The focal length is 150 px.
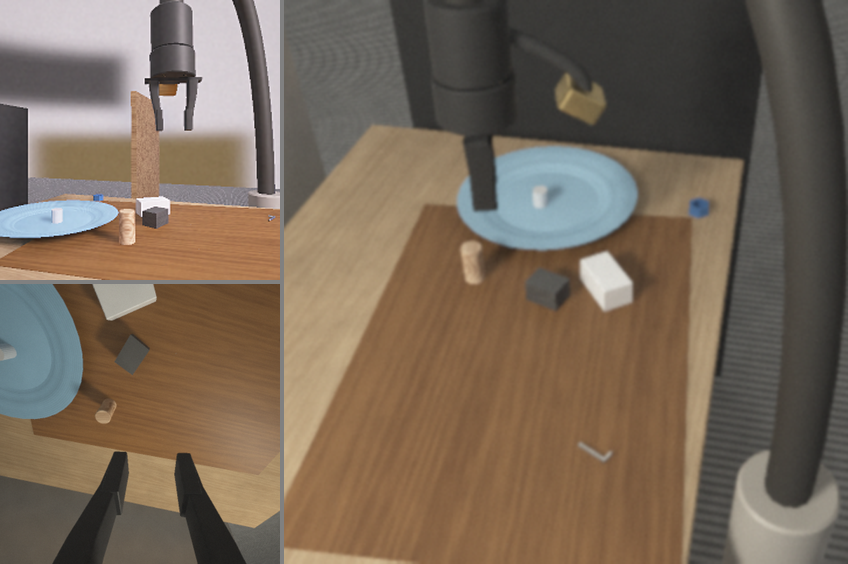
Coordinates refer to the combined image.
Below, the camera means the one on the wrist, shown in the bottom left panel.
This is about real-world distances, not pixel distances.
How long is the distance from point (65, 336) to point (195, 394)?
8.58 inches

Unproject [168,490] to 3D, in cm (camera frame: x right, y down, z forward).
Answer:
(7.9, 18.0, 41.6)

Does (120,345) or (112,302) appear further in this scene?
(120,345)

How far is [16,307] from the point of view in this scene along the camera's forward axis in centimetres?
21.9

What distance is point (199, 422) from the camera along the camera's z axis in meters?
0.298

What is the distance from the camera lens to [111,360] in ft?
0.815

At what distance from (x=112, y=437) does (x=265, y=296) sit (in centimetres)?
32.5

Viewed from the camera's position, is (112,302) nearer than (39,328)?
Yes

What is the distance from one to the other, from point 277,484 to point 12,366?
2.050ft

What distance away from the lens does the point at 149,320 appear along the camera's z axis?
0.710 feet

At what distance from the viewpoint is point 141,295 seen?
17.7 cm

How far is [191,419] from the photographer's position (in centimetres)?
29.4

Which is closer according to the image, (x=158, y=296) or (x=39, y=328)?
(x=158, y=296)

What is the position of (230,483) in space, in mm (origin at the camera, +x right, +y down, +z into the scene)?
(235, 155, 388)

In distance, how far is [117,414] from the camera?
0.986 feet

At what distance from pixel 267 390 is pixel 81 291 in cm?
32.0

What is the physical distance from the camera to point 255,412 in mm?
278
